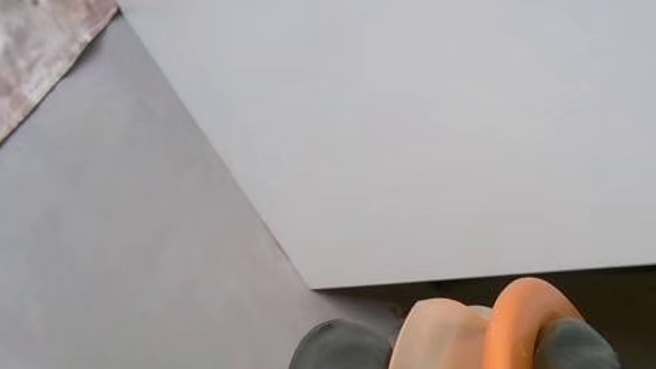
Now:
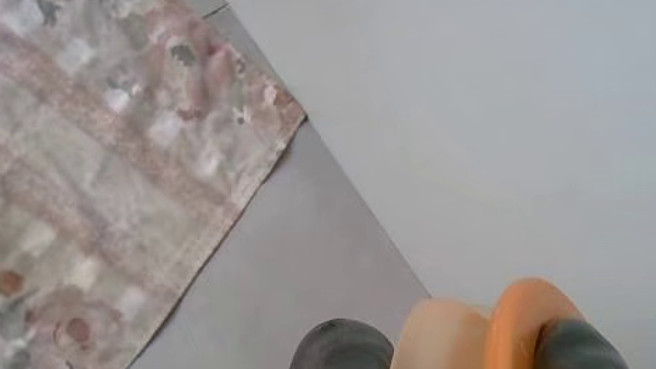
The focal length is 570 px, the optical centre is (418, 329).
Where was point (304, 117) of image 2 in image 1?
[117, 10]
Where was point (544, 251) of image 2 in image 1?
[321, 122]
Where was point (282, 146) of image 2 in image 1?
[88, 38]
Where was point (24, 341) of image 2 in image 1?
out of view
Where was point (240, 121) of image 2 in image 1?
[34, 2]
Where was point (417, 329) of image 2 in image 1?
moved
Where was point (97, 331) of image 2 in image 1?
out of view
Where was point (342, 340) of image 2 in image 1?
on the gripper
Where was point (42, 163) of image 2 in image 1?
out of view
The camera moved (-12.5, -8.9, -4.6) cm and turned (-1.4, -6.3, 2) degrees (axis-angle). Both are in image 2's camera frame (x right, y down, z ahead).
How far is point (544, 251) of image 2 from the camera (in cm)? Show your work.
Match in image 1: (321, 122)
Lens distortion: small
Without the rotation = (321, 122) rotated by (1.4, 6.3, -2) degrees = (377, 111)
Disparity in x = 377 − 544 = -167 px
Pixels from centre = 377 − 418 = -41 px
Depth = (focal length × move right − pixels from centre × move ahead) ÷ disparity = (570 × (-12.5) − (-41) × (-4.6)) ÷ (-167) = (-7125 − 188.6) ÷ (-167) = -7313.6 ÷ (-167) = 43.8 cm
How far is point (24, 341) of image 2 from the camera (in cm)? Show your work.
Match in image 1: out of view, so can't triangulate
Depth ≈ 57.1 cm
